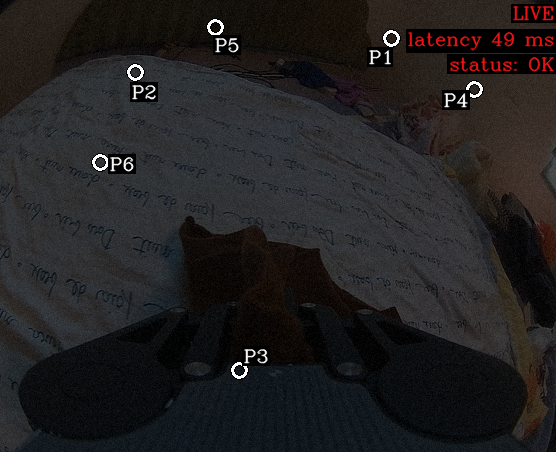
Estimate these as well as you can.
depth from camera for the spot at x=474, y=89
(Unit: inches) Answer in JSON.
{"value_in": 49.8}
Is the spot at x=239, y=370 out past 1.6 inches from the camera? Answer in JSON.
{"value": true}
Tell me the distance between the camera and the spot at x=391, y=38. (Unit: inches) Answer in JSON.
{"value_in": 60.2}
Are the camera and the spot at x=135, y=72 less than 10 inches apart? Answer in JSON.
{"value": false}
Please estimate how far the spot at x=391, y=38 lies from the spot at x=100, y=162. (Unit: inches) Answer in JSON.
{"value_in": 91.4}
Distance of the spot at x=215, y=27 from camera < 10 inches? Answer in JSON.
{"value": false}
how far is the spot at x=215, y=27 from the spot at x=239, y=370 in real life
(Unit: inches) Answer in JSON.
{"value_in": 46.2}
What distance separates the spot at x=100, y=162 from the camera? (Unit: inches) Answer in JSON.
{"value_in": 10.5}
